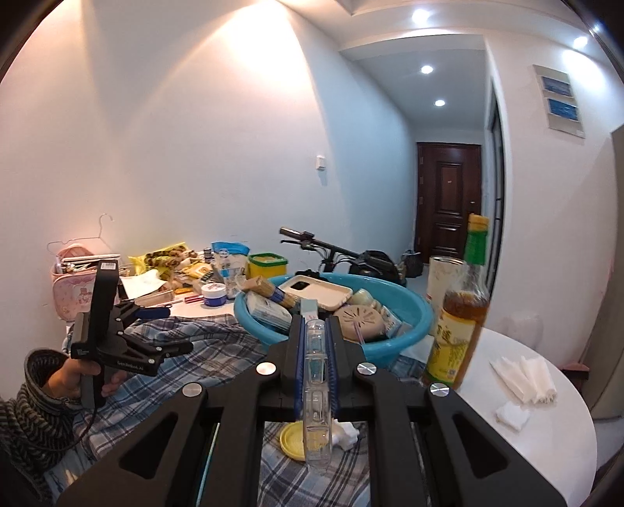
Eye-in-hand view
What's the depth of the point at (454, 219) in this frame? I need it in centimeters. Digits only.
345.3
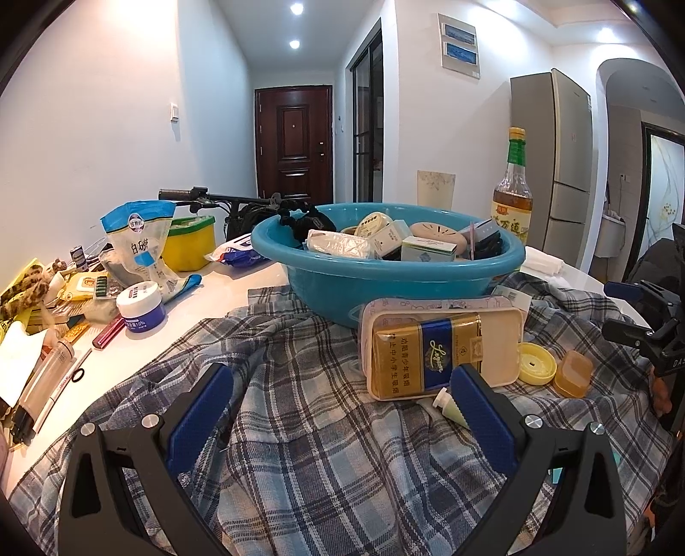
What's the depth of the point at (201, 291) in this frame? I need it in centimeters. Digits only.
37.8
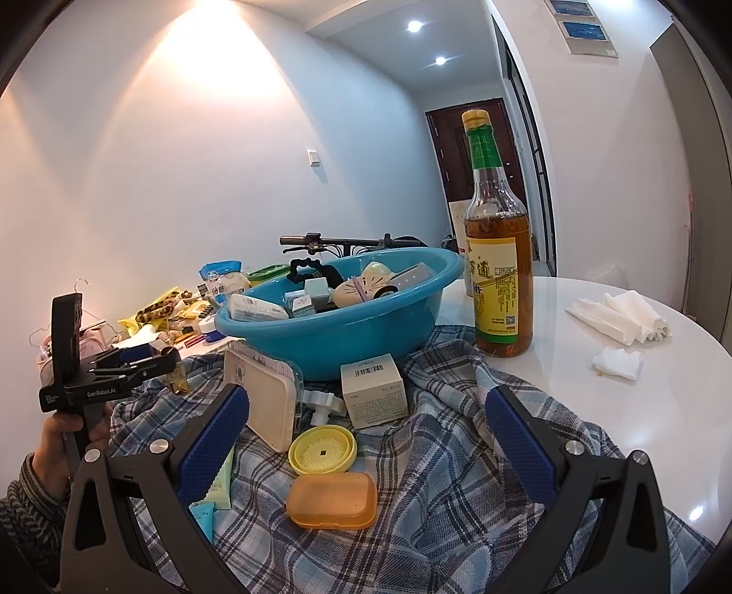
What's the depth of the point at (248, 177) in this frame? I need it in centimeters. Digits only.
109.4
